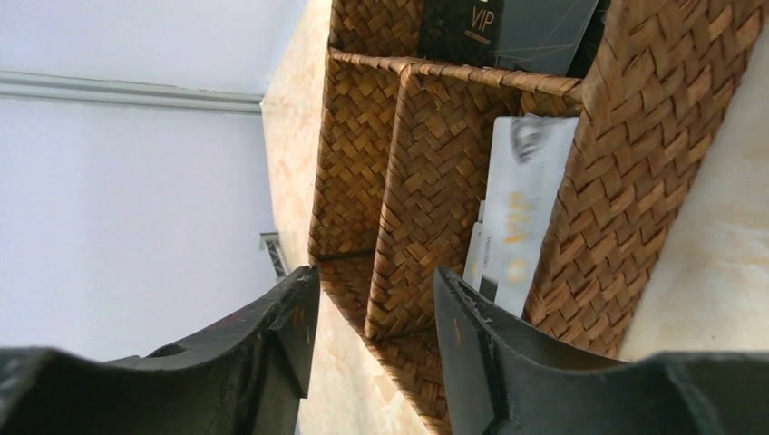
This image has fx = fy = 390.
**To set a cup down right next to the black card at (508, 32), which side of the image should it go on, left or right?**
Right

**Would someone who claims the white card at (524, 195) lies right of the image centre be mistaken?**
No

